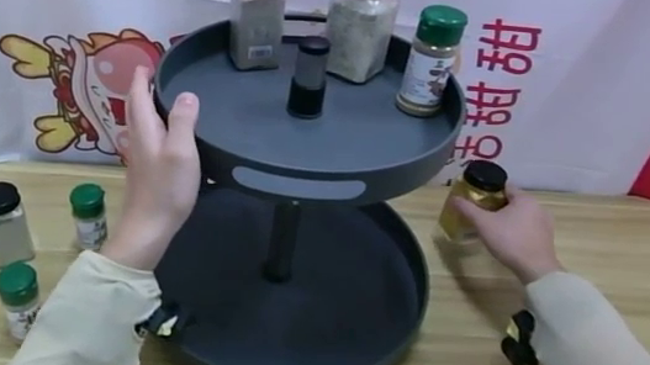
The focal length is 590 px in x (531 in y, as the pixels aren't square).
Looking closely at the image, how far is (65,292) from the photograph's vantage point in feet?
1.224

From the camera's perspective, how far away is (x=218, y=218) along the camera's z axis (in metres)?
0.688

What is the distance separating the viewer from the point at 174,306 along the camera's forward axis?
461 mm

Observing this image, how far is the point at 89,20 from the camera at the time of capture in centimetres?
64.5

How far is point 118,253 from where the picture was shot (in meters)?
0.391

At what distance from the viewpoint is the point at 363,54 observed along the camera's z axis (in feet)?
1.750

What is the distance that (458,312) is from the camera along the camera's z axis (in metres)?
0.713

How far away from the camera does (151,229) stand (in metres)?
0.392

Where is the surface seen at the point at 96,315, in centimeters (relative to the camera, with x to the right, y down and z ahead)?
(-14.1, 9.1, 37.2)

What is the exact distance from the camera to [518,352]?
0.621 metres
